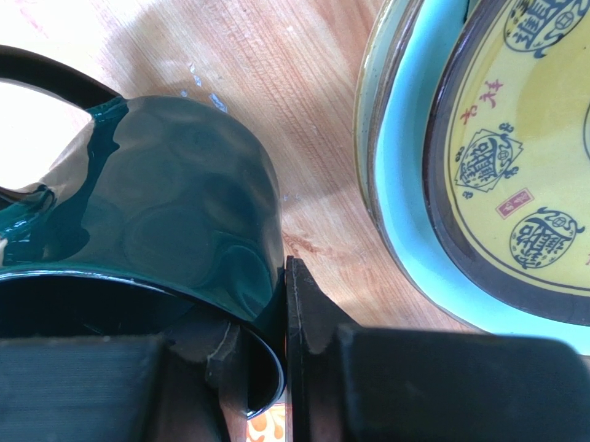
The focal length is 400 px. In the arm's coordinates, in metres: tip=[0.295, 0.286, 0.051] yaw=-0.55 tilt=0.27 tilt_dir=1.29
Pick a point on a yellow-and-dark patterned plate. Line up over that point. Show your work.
Yellow-and-dark patterned plate: at (552, 139)
Spot straight below the gripper: (270, 212)
Gap right in the picture ≈ 0.087 m
Gap up in the picture ≈ 0.051 m
Picture right, in the arm's axes = (cos(yaw), sin(yaw)) = (cos(-0.55), sin(-0.55)) = (0.853, -0.523)
Picture up, in the arm's axes = (-sin(yaw), cos(yaw)) = (0.523, 0.853)
Move = gap right × picture right + gap up × picture up = 0.087 × (0.853, -0.523) + 0.051 × (0.523, 0.853) = (0.101, -0.002) m
Goal = tip + move = (0.295, 0.286) + (0.101, -0.002) = (0.396, 0.284) m
Distance to move = √(0.101² + (-0.002)²) = 0.101 m
Already lined up (within 0.02 m)? 0.101 ≥ 0.02, so no
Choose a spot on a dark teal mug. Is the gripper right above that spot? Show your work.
Dark teal mug: at (155, 212)
Spot straight below the gripper: (270, 212)
Gap right in the picture ≈ -0.021 m
Gap up in the picture ≈ 0.048 m
Picture right, in the arm's axes = (cos(yaw), sin(yaw)) = (cos(-0.55), sin(-0.55)) = (0.853, -0.523)
Picture up, in the arm's axes = (-sin(yaw), cos(yaw)) = (0.523, 0.853)
Move = gap right × picture right + gap up × picture up = -0.021 × (0.853, -0.523) + 0.048 × (0.523, 0.853) = (0.007, 0.052) m
Goal = tip + move = (0.295, 0.286) + (0.007, 0.052) = (0.302, 0.338) m
Distance to move = √(0.007² + 0.052²) = 0.052 m
Lined up (within 0.02 m)? 0.052 ≥ 0.02, so no
